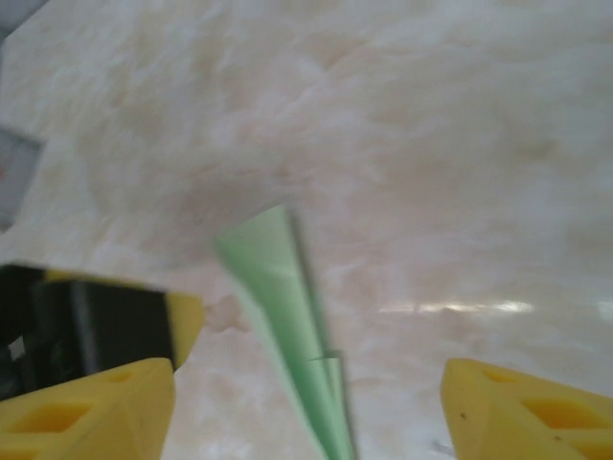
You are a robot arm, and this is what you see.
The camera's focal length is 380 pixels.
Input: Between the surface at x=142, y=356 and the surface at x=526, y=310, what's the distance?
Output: ~6.6 inches
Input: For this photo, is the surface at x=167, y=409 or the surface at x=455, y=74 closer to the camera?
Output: the surface at x=167, y=409
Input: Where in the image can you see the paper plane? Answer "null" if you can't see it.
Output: x=287, y=316
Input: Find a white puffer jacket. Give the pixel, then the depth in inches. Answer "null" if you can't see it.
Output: null
